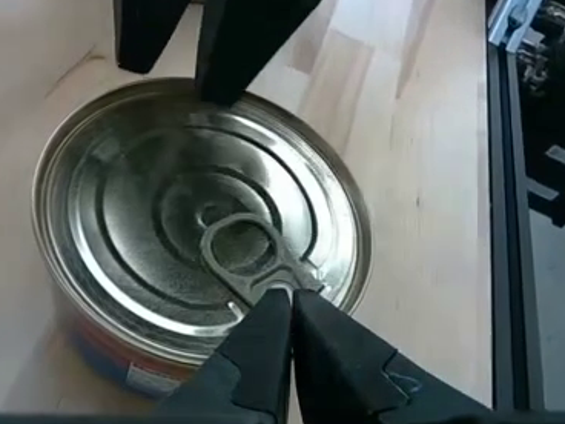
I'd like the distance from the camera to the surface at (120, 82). 7.6 in
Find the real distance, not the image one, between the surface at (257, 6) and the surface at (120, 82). 3.7 in
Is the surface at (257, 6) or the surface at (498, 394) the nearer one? The surface at (257, 6)
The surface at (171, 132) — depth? 5.2 in
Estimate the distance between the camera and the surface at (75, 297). 3.9 in
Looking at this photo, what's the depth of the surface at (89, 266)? 4.1 in
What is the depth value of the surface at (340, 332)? 3.2 in
